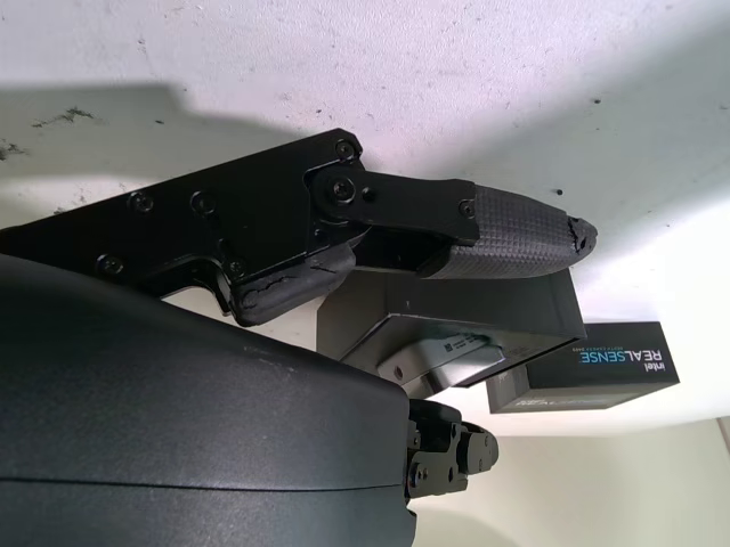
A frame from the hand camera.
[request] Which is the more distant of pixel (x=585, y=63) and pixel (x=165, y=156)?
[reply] Pixel (x=165, y=156).
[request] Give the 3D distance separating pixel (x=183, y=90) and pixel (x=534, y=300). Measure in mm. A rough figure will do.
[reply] About 138 millimeters.
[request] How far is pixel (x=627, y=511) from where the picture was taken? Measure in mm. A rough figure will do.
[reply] About 1147 millimeters.
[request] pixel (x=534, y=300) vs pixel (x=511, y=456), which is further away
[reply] Pixel (x=511, y=456).
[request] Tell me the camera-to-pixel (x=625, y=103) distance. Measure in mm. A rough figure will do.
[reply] About 113 millimeters.
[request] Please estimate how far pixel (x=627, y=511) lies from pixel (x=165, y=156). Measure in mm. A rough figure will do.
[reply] About 1402 millimeters.
